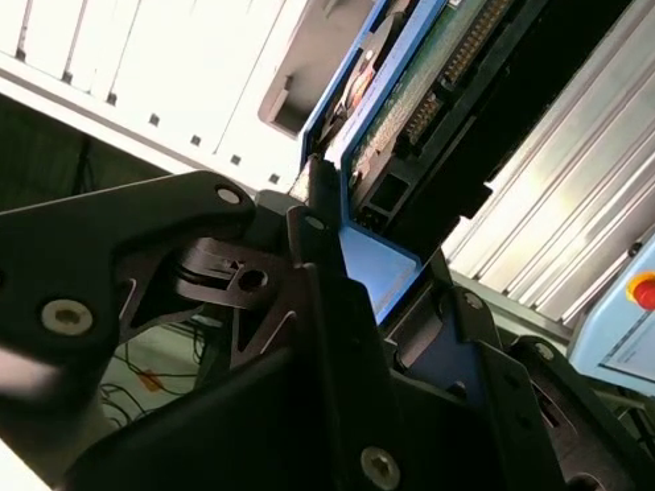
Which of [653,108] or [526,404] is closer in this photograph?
[526,404]

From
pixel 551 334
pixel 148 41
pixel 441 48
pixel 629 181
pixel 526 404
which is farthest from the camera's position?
pixel 551 334

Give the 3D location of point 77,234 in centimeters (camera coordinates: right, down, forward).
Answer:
(-3.9, -0.2, 8.1)

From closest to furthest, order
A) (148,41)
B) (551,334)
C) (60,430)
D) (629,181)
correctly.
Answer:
(60,430) → (148,41) → (629,181) → (551,334)

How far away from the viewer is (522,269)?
0.549 meters

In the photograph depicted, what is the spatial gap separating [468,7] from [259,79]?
356mm

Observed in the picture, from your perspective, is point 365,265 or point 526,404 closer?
point 526,404

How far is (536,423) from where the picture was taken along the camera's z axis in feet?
0.293

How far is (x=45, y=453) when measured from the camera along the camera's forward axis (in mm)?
63

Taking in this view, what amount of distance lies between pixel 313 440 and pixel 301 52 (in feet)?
1.334

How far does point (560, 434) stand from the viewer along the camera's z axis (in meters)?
0.107

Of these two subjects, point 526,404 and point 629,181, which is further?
point 629,181

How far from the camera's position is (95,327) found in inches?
2.69

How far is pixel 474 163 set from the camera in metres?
0.125

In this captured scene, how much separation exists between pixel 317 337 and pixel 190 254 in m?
0.035

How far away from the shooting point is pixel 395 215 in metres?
0.132

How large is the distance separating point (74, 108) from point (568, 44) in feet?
1.499

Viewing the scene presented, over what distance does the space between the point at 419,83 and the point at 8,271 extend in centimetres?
9.8

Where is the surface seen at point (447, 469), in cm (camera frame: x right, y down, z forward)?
(1.8, 3.4, 7.8)

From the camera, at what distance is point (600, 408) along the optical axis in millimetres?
108

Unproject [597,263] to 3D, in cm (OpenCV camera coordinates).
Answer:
(28.3, 1.9, 54.4)

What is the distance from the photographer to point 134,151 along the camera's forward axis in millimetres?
483

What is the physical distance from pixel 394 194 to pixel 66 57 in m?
0.419
